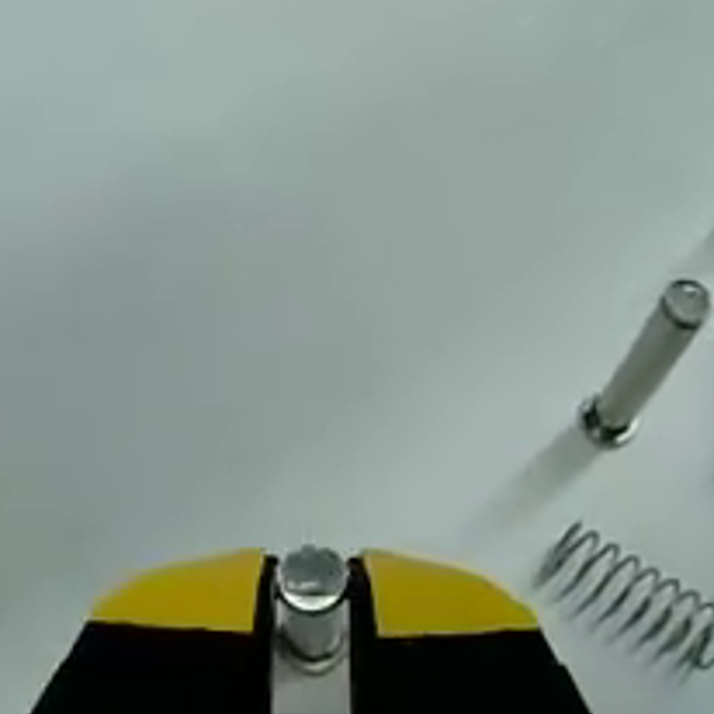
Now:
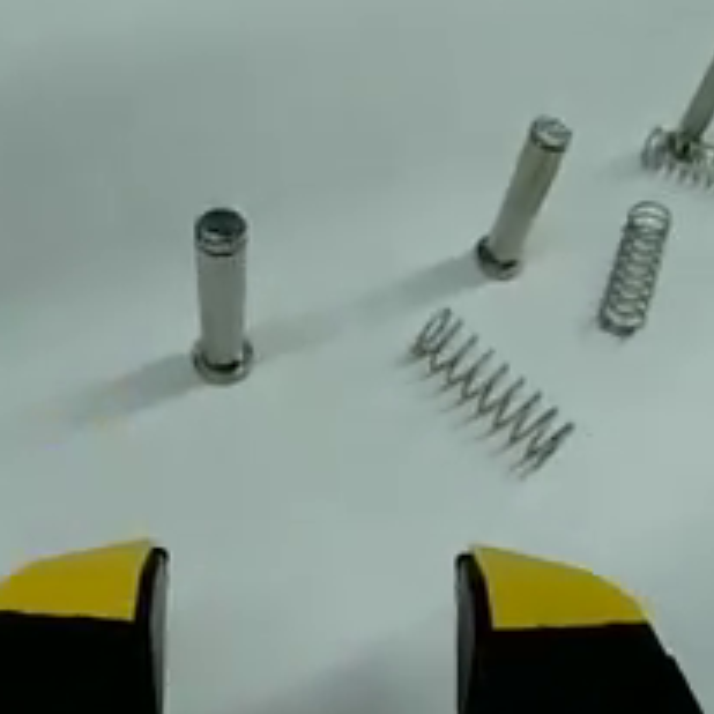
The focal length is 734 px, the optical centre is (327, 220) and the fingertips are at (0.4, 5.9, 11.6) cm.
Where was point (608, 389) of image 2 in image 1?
out of view
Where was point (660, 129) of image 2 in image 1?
out of view
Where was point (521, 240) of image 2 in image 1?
[637, 407]
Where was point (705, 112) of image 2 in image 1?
out of view
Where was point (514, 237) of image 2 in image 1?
[629, 406]
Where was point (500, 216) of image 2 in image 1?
[611, 385]
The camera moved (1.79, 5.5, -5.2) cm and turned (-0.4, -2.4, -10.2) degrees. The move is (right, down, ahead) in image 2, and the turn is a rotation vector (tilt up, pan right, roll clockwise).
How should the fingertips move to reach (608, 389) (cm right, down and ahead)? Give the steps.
Same point in image 1: out of view, so can't triangulate
Depth ~ 20.8 cm
Right of the camera ~ 8.6 cm
Down from the camera ~ 5.2 cm
From the fingertips = (right, down, depth) - fingertips = (8.6, 5.2, 20.8) - (0.4, 5.9, 11.6) = (8.2, -0.7, 9.2) cm
If I closed now, would that point be between the fingertips? no
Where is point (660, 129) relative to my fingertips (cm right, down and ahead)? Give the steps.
Same point in image 1: out of view, so can't triangulate
Depth ~ 27.7 cm
Right of the camera ~ 13.6 cm
Down from the camera ~ -3.7 cm
From the fingertips = (right, down, depth) - fingertips = (13.6, -3.7, 27.7) - (0.4, 5.9, 11.6) = (13.2, -9.6, 16.1) cm
If I closed now, would that point be between the fingertips? no
